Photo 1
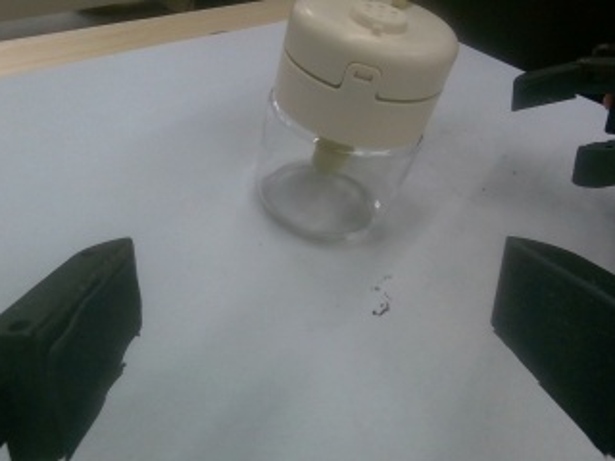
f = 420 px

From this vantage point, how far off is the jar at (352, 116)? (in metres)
0.180 m
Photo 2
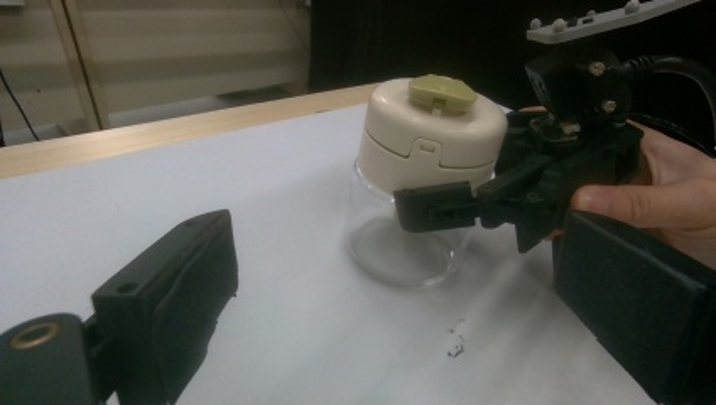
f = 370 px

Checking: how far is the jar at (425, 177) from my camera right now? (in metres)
0.184 m
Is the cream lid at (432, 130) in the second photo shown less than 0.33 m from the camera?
yep
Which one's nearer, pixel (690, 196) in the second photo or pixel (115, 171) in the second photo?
pixel (690, 196) in the second photo
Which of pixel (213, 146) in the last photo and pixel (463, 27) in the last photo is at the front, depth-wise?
pixel (213, 146) in the last photo
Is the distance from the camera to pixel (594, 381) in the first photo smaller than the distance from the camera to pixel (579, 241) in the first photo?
yep
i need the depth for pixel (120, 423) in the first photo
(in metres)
0.150 m
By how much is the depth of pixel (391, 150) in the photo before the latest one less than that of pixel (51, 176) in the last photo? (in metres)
0.084 m
